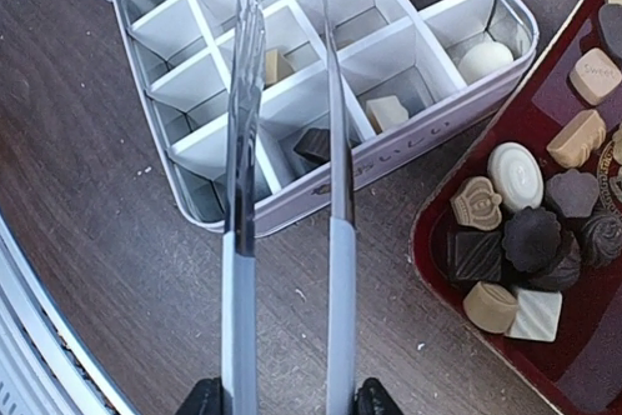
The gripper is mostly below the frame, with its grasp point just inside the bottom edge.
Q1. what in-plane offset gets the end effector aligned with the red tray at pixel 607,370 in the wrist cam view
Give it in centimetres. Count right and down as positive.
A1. 16.7, 7.1

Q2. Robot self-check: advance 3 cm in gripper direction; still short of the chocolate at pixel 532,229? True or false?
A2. True.

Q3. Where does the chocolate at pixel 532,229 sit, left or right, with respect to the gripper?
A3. right

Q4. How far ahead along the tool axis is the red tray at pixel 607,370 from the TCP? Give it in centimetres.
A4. 4.1

